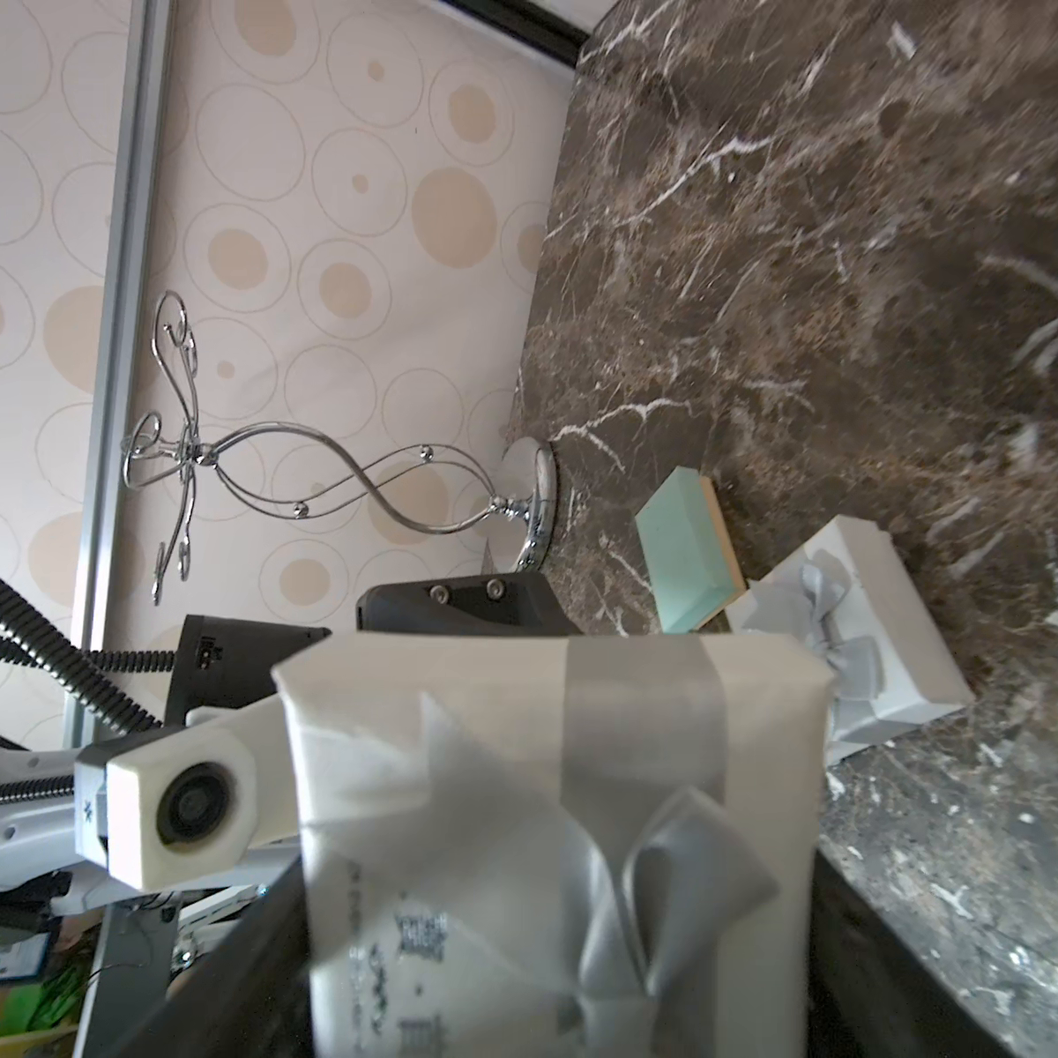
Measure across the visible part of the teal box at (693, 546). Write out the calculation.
Physical size ≈ 5.2 cm
Edge pixels: (646, 562), (726, 536)
Size in pixels = √((726 - 646)² + (562 - 536)²) = 84 px
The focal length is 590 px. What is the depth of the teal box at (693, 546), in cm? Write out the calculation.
Depth = focal length × physical size / size in pixels = 590 × 5.2 / 84 = 36.5 cm
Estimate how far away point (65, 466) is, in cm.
63.0
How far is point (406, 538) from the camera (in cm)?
77.3
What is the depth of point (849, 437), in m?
0.284
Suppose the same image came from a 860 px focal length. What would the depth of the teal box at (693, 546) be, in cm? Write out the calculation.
Depth = focal length × physical size / size in pixels = 860 × 5.2 / 84 = 53.2 cm
